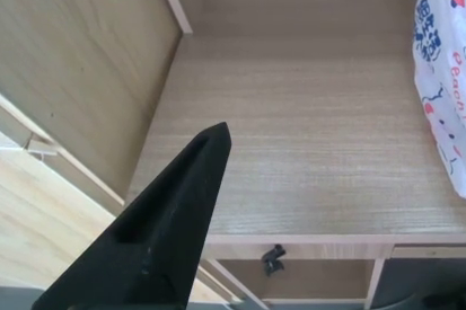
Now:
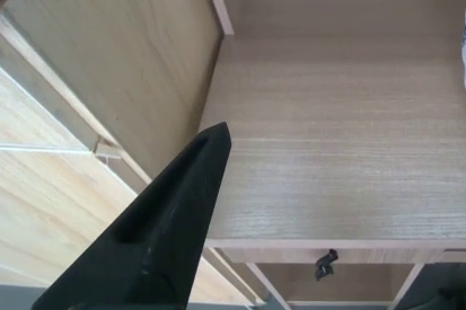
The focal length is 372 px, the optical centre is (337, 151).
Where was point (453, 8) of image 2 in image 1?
[412, 5]
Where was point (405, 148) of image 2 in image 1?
[353, 144]
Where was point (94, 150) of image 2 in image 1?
[26, 146]
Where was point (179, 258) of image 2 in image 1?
on the gripper
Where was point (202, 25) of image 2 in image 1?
[156, 23]
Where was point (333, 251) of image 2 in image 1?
[278, 246]
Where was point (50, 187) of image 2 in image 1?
out of view
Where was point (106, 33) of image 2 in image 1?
[36, 30]
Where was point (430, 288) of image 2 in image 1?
[404, 285]
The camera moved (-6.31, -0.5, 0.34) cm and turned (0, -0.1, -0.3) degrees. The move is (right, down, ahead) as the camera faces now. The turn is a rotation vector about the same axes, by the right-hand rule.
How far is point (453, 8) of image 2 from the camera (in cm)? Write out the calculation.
In image 1: (412, 5)
Lens distortion: small
With the camera's turn undone = (412, 5) rotated by (0, 0.1, 0.3) degrees = (413, 5)
Parallax in x = 413 - 453 = -40 px
Pixels from centre = 413 - 337 = 76 px
Depth = (focal length * move right - pixels from centre * move ahead) / parallax = (372 * (-6.31) - 76 * 0.34) / (-40) = (-2347.32 - 25.84) / (-40) = -2373.16 / (-40) = 59.3 cm
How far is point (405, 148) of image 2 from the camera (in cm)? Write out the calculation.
In image 1: (353, 144)
Lens distortion: small
With the camera's turn undone = (353, 144) rotated by (0, 0.1, 0.3) degrees = (354, 144)
Parallax in x = 354 - 405 = -51 px
Pixels from centre = 354 - 337 = 17 px
Depth = (focal length * move right - pixels from centre * move ahead) / parallax = (372 * (-6.31) - 17 * 0.34) / (-51) = (-2347.32 - 5.78) / (-51) = -2353.1 / (-51) = 46.1 cm
